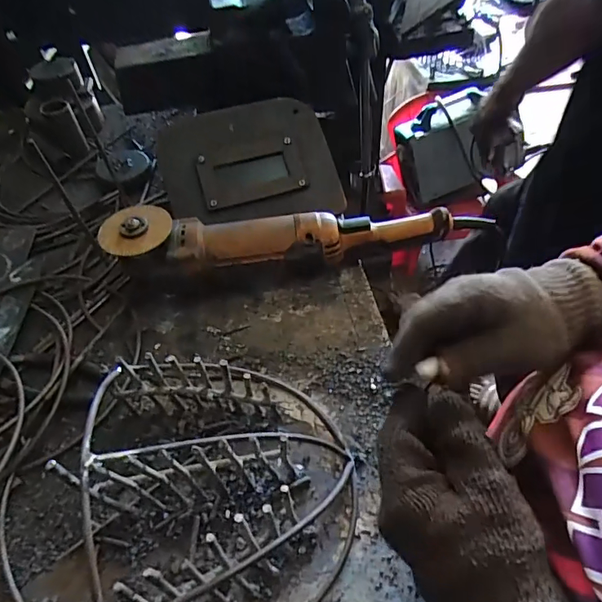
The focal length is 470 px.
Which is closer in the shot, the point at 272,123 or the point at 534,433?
the point at 534,433

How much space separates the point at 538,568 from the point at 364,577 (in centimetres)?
14.1

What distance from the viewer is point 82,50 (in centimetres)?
136.6

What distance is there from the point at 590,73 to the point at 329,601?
2.376 feet

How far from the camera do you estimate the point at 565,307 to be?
1.039ft

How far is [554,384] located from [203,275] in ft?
1.129

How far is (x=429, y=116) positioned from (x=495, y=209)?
51.2 centimetres

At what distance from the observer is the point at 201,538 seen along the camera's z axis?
0.370 m

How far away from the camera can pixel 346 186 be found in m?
1.590

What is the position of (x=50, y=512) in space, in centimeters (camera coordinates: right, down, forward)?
(-21.0, 17.7, 39.0)

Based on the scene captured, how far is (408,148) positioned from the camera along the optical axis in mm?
1478

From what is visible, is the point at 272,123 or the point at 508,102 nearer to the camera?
the point at 272,123

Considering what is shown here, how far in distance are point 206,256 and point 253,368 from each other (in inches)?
4.95

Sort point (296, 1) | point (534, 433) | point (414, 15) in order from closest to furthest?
point (534, 433), point (296, 1), point (414, 15)

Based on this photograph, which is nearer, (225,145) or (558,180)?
(225,145)

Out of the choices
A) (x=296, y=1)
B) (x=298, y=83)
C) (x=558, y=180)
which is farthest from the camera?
(x=558, y=180)

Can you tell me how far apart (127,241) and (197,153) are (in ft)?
0.606

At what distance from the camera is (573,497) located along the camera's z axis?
25.5 cm

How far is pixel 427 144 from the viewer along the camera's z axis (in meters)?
1.459

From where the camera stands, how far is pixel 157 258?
48.0 cm

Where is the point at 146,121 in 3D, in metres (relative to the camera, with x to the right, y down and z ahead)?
(-0.253, -0.293, 0.762)

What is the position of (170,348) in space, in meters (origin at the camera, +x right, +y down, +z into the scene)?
(-0.140, 0.051, 0.497)

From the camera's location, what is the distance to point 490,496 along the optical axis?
0.257 meters
